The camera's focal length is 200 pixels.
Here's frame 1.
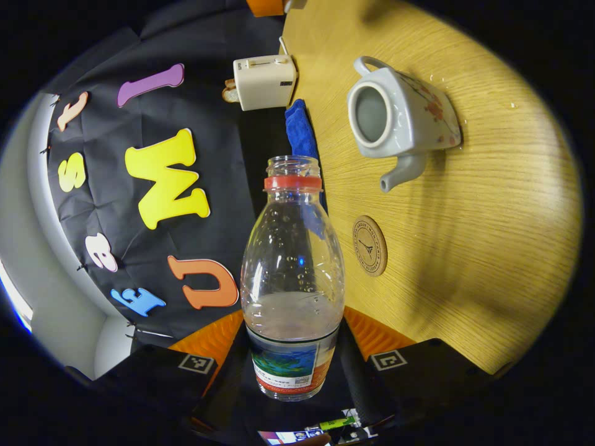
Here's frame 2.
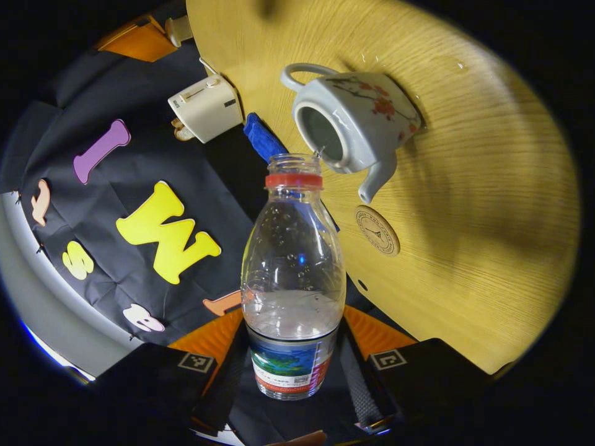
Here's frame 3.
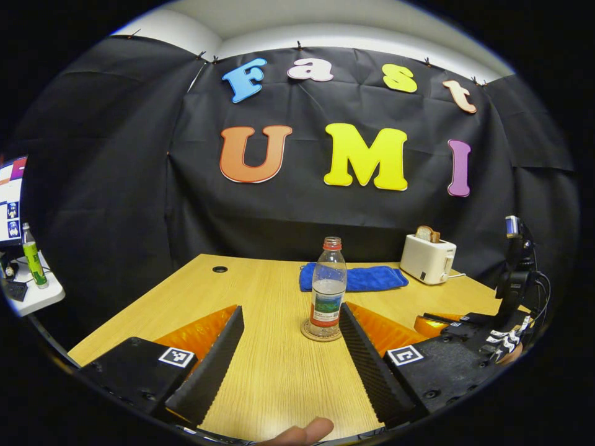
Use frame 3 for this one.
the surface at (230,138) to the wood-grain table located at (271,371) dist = 85.8 cm.
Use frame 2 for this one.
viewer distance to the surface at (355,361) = 6.9 cm.
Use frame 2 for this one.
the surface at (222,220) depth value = 61.2 cm.
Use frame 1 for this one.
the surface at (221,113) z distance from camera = 50.8 cm.
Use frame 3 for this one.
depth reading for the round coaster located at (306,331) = 32.1 cm.
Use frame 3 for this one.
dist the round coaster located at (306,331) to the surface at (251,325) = 10.8 cm.
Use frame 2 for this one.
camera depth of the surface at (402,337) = 7.9 cm.
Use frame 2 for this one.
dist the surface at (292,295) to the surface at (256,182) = 55.8 cm.
